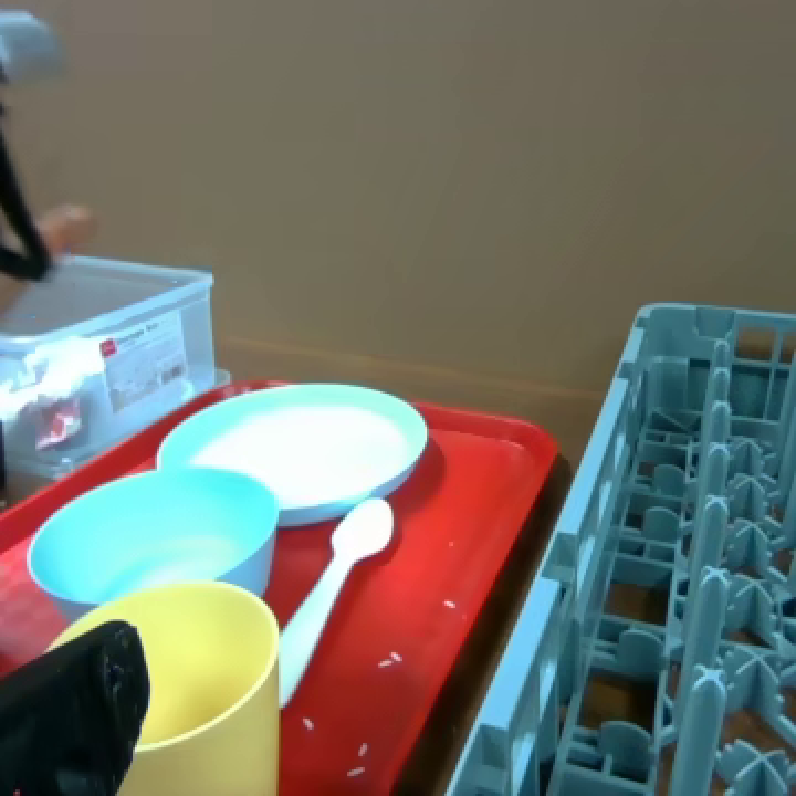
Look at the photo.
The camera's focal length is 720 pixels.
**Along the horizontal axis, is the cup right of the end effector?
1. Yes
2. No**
2. No

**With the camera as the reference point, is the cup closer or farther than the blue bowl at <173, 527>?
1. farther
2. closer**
2. closer

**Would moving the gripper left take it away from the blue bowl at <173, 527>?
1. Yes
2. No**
2. No

